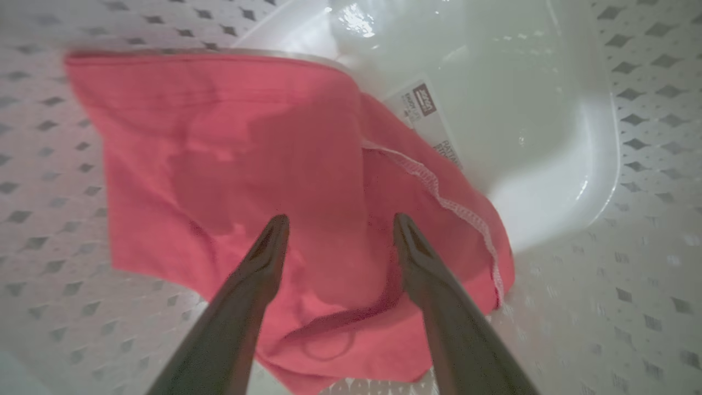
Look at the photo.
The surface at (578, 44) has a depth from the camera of 14.8cm.
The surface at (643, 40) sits 14.2cm from the camera.
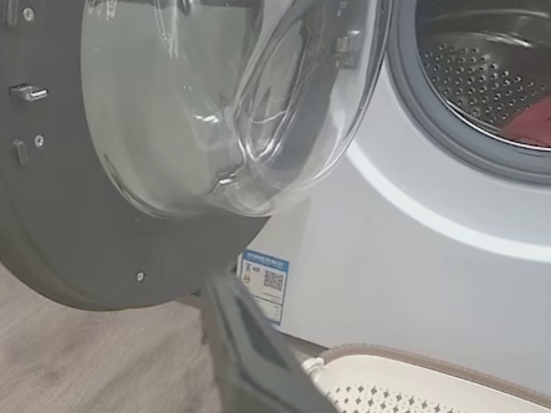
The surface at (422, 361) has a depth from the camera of 71.7cm.
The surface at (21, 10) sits 32.7cm from the camera.
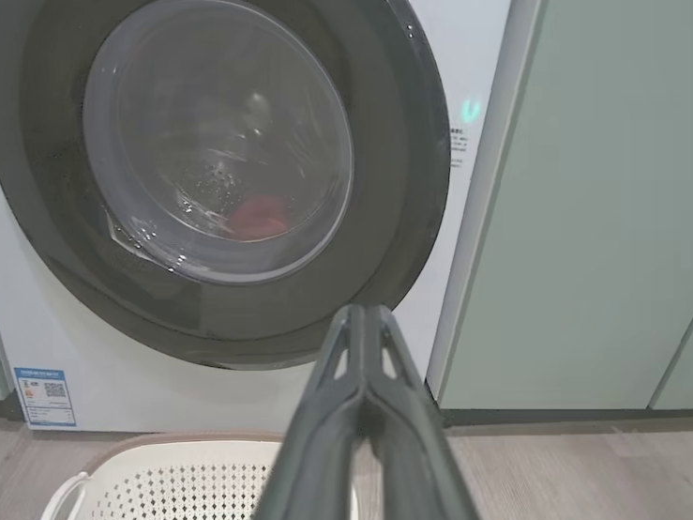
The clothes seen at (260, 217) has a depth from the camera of 62.5cm.
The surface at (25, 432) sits 78.6cm from the camera.
